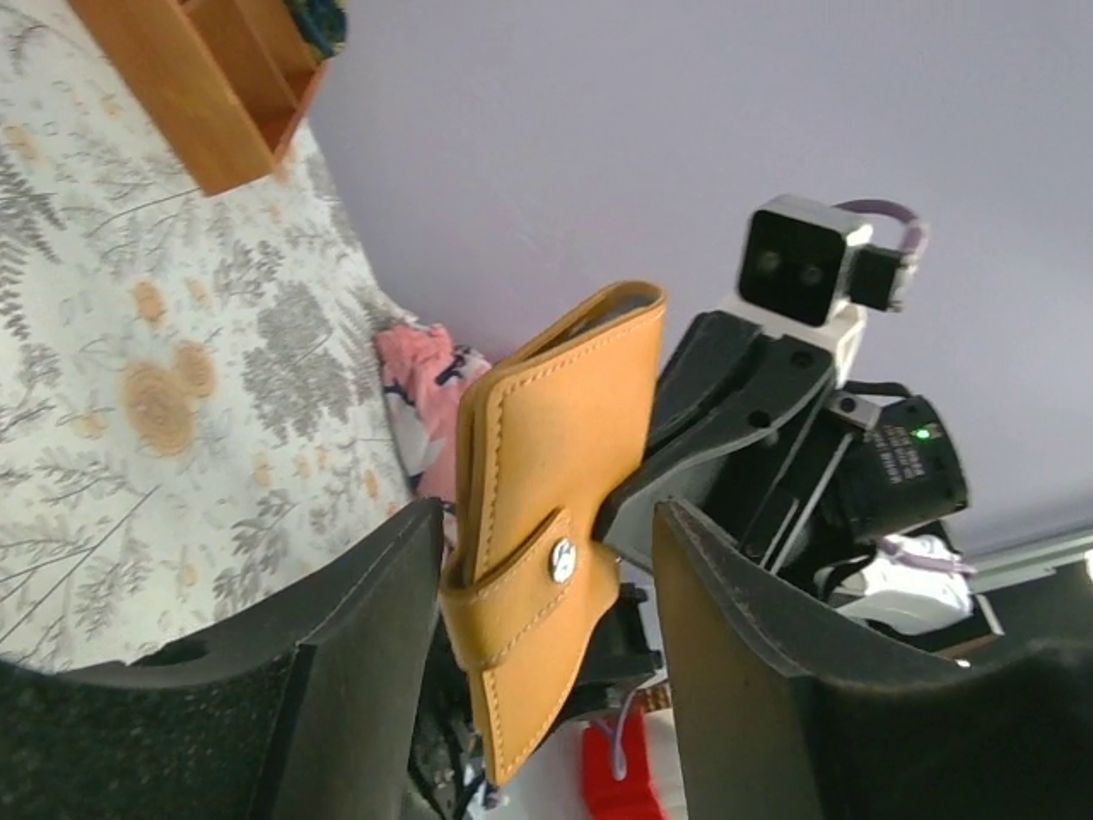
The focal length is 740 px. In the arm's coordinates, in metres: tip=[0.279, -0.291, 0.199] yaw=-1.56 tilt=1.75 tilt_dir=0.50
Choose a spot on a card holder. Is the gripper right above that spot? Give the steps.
Card holder: at (557, 409)
Where the gripper would land: (508, 523)
Error right in the image ≈ -0.016 m (measured parallel to the ground, though from here the point appears right of the landing spot)
Error up in the image ≈ 0.012 m
Image right, in the arm's axes = (cos(yaw), sin(yaw)) = (cos(-1.56), sin(-1.56)) = (0.011, -1.000)
Image up, in the arm's axes = (-sin(yaw), cos(yaw)) = (1.000, 0.011)
Move = error right × image right + error up × image up = -0.016 × (0.011, -1.000) + 0.012 × (1.000, 0.011) = (0.012, 0.016) m
Goal = tip + move = (0.279, -0.291) + (0.012, 0.016) = (0.291, -0.275) m
Distance to move = √(0.012² + 0.016²) = 0.02000 m
Lined up (within 0.02 m)? 0.02000 ≥ 0.02, so no
